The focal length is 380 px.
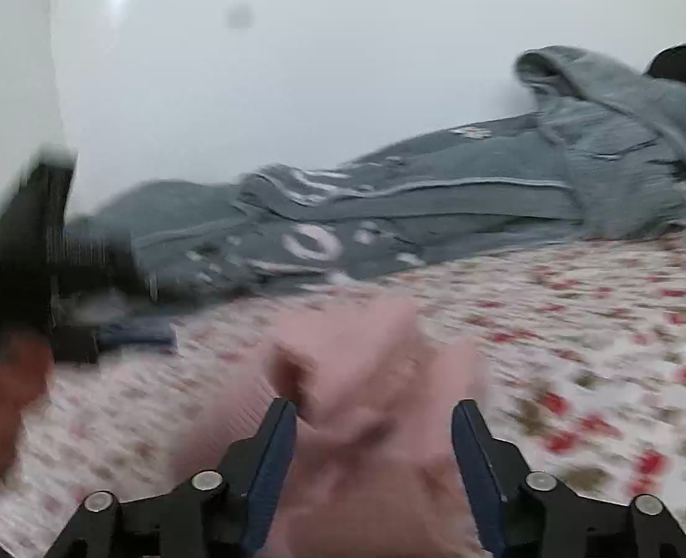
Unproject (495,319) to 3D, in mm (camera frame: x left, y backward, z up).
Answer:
(-162, -381, -42)

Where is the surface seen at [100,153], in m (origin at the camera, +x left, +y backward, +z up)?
(0.889, -1.135, 0.474)

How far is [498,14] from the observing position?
72.0cm

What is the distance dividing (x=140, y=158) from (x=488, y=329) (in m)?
1.193

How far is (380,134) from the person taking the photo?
90.1 centimetres

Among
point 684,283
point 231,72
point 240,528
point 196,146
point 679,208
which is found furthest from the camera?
point 196,146

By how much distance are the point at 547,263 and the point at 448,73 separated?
58.4 centimetres

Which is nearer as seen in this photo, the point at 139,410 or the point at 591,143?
the point at 139,410

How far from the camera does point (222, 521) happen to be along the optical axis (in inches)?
2.58

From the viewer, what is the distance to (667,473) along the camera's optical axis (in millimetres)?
130

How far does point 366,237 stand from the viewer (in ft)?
2.064

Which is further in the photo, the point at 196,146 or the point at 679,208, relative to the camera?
the point at 196,146

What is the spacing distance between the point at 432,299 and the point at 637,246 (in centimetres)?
33.5

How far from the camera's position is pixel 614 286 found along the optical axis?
36.2 centimetres

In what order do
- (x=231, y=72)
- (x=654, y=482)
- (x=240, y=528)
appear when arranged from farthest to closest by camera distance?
(x=231, y=72)
(x=654, y=482)
(x=240, y=528)

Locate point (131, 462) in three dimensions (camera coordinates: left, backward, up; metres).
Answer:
(0.218, -0.307, -0.177)

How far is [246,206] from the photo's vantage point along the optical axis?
29.46 inches

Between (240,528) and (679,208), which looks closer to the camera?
(240,528)

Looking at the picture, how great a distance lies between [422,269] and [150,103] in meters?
1.030

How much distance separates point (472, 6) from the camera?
2.393 ft

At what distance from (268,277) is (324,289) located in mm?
126

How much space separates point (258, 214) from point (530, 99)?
69.4cm

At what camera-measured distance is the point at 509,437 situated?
0.649 feet
